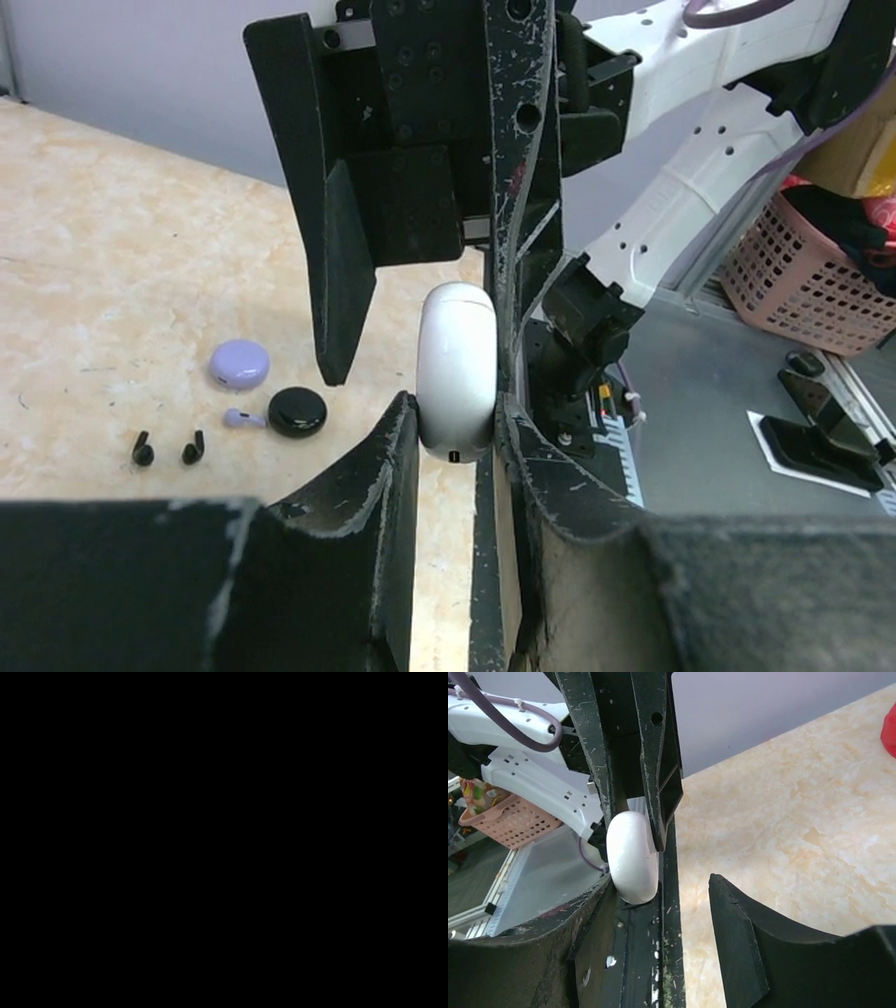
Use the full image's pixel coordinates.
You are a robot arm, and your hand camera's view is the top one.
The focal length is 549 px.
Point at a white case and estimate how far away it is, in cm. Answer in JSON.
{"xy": [455, 371], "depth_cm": 13.1}
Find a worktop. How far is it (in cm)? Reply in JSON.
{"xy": [112, 253], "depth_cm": 54.7}
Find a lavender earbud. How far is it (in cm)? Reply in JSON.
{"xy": [241, 416], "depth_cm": 44.8}
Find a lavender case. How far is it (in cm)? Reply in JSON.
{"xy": [238, 363], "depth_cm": 47.4}
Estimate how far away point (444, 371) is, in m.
0.131
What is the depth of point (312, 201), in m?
0.179
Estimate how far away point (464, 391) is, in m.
0.131
